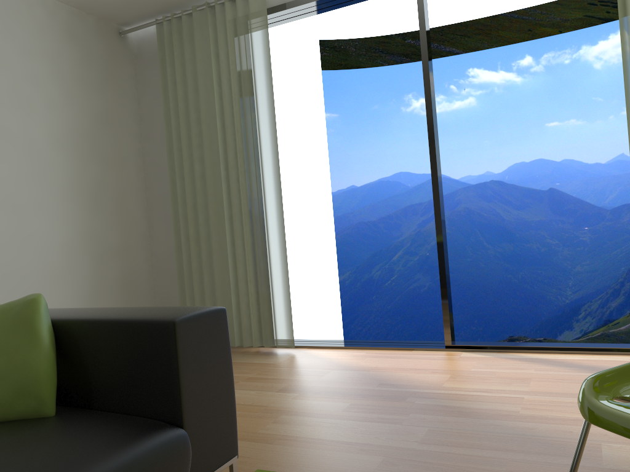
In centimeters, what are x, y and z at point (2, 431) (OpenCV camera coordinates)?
(-81, 50, 141)

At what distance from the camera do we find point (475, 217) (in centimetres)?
936

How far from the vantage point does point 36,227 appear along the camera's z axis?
3.64m

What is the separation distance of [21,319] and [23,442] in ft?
1.28

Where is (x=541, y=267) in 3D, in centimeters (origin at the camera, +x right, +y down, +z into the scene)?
(372, 51, 899)

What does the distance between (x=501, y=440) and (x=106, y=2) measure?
3.87 meters

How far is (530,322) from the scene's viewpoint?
9095mm

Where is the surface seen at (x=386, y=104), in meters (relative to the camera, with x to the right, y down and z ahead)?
(1.26, -2.33, 9.68)

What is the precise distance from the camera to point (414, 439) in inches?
82.5

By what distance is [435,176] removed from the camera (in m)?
3.52

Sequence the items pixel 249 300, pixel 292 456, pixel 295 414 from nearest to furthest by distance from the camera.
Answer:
pixel 292 456
pixel 295 414
pixel 249 300

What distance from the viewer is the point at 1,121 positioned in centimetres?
347

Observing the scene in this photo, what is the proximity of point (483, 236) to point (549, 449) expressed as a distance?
7.74 meters

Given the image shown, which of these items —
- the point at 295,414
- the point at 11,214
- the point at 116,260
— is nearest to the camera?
the point at 295,414

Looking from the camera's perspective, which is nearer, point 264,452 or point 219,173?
point 264,452

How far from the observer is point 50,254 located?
371cm

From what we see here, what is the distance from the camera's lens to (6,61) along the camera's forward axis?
3.53 metres

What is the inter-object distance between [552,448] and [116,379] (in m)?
1.48

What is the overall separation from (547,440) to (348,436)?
74 cm

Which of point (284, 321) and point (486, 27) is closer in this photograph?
point (284, 321)

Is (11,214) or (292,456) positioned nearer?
(292,456)

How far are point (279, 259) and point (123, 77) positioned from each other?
2036 millimetres

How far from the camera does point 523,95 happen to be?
899 centimetres
